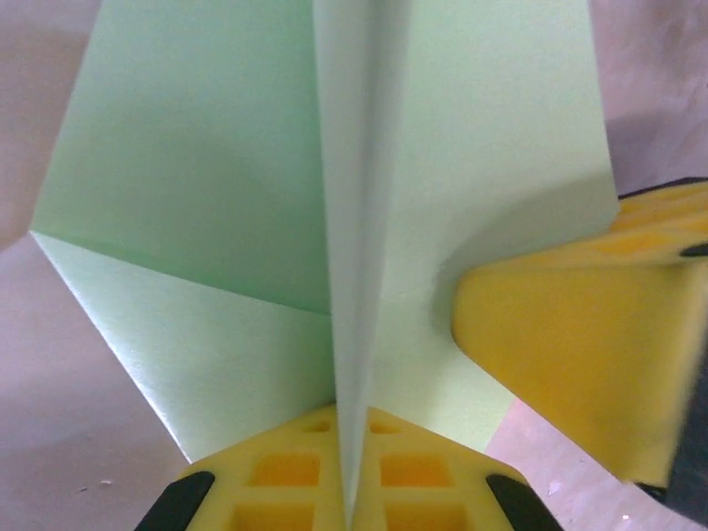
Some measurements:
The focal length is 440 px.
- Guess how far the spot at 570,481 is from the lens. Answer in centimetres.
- 15.6cm.
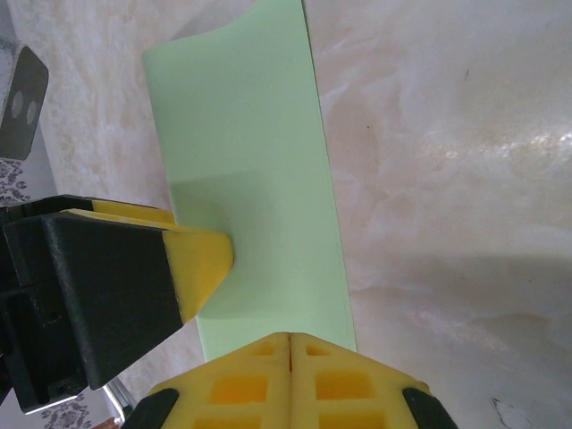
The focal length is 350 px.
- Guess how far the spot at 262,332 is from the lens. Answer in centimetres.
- 17.3cm.
